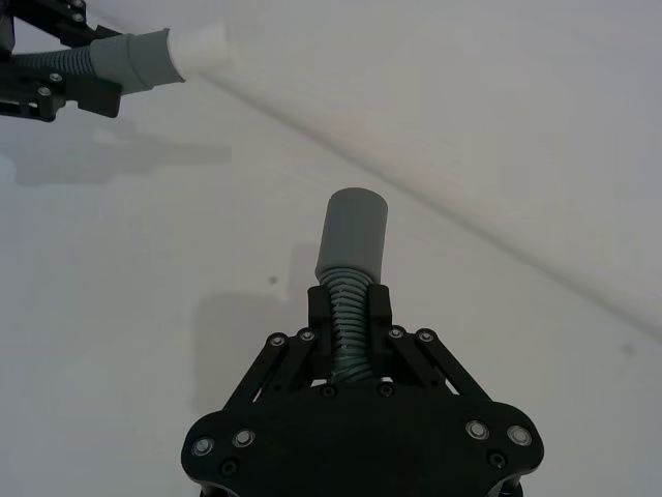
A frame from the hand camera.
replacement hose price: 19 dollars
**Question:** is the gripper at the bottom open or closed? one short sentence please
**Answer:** it's closed around a ribbed tube.

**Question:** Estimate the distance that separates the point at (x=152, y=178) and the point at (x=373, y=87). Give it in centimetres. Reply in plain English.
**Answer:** Looks like 21.1 cm.

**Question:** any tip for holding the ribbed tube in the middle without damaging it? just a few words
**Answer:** grip gently, don't crush it

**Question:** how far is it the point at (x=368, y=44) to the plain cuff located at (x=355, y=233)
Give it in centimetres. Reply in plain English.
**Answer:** ~24.7 cm

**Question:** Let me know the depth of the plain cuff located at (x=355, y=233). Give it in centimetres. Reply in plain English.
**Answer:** Roughly 17.6 cm from the viewpoint.

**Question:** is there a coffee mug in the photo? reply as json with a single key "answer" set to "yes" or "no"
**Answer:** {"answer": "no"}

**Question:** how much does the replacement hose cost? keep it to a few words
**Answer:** 19 dollars

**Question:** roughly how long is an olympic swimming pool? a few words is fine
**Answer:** 50 metres

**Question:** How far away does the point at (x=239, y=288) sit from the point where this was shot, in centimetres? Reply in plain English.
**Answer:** Estimated at 23.4 cm.

